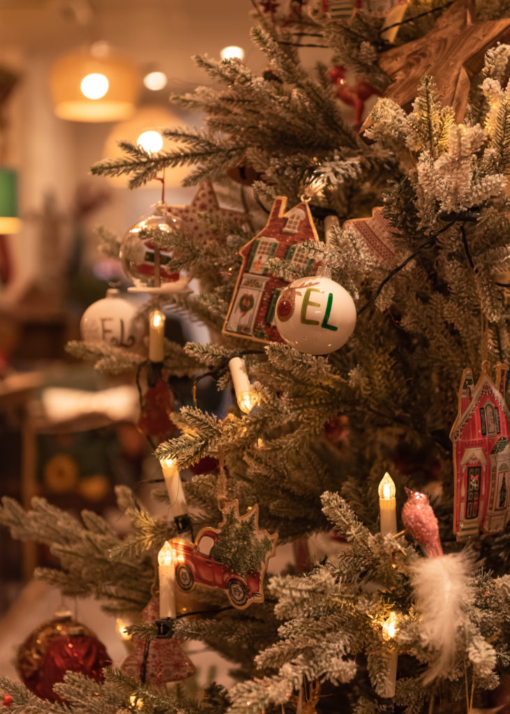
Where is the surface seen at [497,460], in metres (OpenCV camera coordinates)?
(0.24, 0.10, 0.76)

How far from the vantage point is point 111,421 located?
3.42m

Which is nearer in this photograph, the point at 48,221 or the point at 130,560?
the point at 130,560

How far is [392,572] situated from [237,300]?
13.3 inches

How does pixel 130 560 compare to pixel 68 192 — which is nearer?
pixel 130 560

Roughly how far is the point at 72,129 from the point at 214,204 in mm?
4521

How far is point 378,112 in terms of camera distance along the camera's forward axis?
725mm

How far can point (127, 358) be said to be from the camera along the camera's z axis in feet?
3.45

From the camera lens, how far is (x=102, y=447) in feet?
11.3

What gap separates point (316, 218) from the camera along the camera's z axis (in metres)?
0.94

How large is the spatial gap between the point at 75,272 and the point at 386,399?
423cm

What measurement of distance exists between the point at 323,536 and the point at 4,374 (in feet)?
7.86

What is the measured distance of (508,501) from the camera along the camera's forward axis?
772mm

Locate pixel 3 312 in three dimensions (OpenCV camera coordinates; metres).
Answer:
(-1.45, -0.25, 4.40)

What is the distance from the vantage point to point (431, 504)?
91 centimetres

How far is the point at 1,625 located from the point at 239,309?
219 cm

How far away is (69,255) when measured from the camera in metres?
4.90

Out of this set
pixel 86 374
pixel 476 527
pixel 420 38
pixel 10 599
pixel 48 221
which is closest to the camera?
pixel 476 527

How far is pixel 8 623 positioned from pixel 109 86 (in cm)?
186

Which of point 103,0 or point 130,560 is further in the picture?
point 103,0

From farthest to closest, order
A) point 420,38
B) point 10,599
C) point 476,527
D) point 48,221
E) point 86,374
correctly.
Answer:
point 48,221 > point 86,374 > point 10,599 > point 420,38 > point 476,527

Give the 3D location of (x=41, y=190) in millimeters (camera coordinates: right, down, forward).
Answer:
(-1346, -1053, 4820)

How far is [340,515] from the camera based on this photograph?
0.69m
